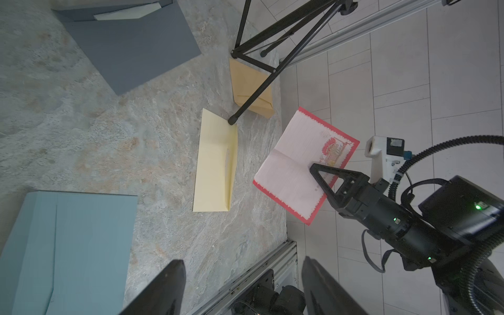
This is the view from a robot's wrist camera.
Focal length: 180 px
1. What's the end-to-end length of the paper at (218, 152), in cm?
around 21.6 cm
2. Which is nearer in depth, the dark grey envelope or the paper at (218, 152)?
the dark grey envelope
